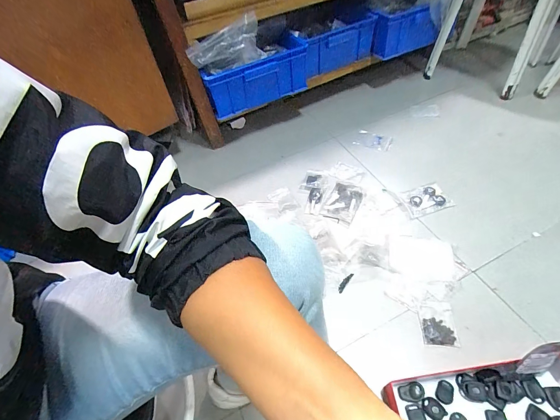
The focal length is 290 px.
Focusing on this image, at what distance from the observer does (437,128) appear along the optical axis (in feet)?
3.168

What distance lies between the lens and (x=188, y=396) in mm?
507

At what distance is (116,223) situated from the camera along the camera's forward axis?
0.183 m

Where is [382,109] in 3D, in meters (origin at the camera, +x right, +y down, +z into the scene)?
(0.430, -0.423, 1.231)

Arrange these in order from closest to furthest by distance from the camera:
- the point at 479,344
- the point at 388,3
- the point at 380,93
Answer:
the point at 479,344
the point at 388,3
the point at 380,93

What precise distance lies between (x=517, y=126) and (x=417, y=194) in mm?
463

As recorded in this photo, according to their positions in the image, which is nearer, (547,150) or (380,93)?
(547,150)

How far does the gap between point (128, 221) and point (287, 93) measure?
93.6 cm

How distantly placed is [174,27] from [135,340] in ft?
2.467

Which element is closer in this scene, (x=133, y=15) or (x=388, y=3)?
(x=133, y=15)

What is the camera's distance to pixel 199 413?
1.874ft

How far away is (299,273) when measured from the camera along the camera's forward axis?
0.251m

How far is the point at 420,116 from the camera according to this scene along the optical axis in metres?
1.007

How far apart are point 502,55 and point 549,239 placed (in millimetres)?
736

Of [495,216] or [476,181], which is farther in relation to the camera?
[476,181]

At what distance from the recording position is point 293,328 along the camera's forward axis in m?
0.184

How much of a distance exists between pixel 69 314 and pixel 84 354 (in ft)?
0.151

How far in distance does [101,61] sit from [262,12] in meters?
0.500

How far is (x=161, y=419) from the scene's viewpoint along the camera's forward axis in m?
0.569

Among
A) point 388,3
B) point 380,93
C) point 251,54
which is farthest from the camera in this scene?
point 380,93

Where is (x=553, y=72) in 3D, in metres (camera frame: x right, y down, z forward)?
(0.919, -0.463, 0.986)

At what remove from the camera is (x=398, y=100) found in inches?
47.32

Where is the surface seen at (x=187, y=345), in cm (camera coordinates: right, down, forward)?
(-8.6, 12.5, 27.2)
